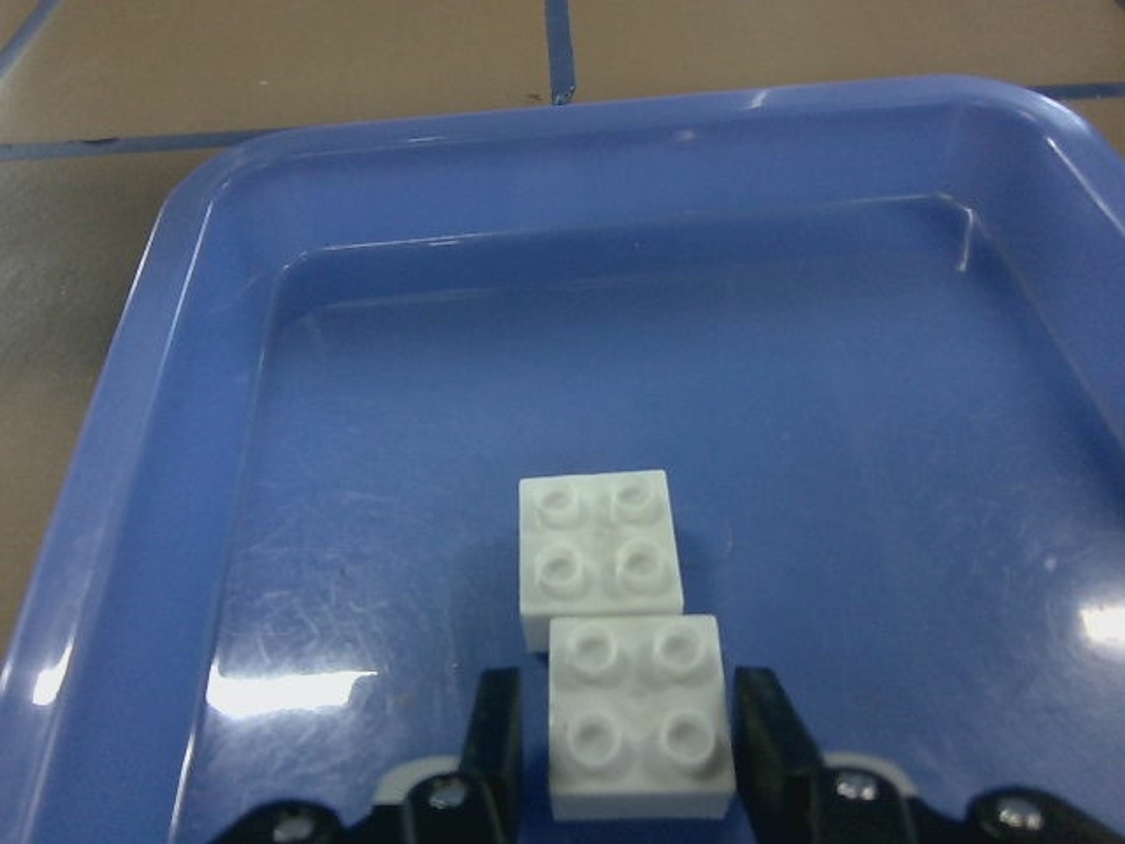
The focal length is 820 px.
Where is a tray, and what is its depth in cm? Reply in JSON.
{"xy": [830, 303], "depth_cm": 23.5}
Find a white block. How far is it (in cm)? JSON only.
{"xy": [638, 728], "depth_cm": 14.2}
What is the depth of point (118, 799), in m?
0.150
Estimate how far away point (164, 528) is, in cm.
18.0
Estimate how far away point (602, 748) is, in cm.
14.1
